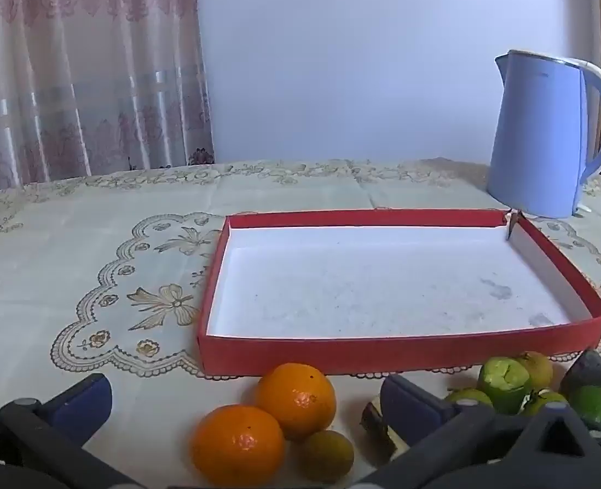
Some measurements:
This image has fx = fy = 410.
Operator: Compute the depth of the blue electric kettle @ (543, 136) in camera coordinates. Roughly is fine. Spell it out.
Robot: Forty-eight centimetres.
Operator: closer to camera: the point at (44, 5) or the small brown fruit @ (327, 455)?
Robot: The small brown fruit @ (327, 455).
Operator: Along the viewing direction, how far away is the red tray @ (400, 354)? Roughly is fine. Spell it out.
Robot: Twenty-four centimetres.
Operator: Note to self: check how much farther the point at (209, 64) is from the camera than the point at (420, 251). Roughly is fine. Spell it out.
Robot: Eighty-seven centimetres.
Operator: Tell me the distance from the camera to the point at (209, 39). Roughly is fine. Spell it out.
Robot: One hundred twenty-two centimetres.
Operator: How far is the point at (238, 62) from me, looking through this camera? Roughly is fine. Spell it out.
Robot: One hundred twenty-two centimetres.
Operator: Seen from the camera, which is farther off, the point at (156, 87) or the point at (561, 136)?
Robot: The point at (156, 87).
